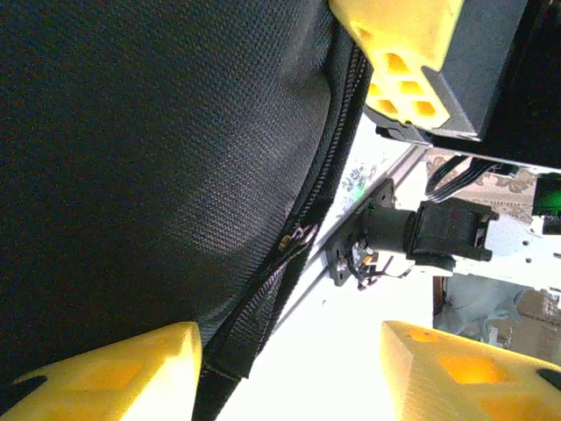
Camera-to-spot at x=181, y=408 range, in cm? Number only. 7.8
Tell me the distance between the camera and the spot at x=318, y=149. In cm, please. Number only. 10.8
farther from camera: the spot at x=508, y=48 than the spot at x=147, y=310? yes
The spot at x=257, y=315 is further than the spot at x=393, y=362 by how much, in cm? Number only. 2.6
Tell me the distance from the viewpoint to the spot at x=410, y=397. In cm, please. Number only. 7.2
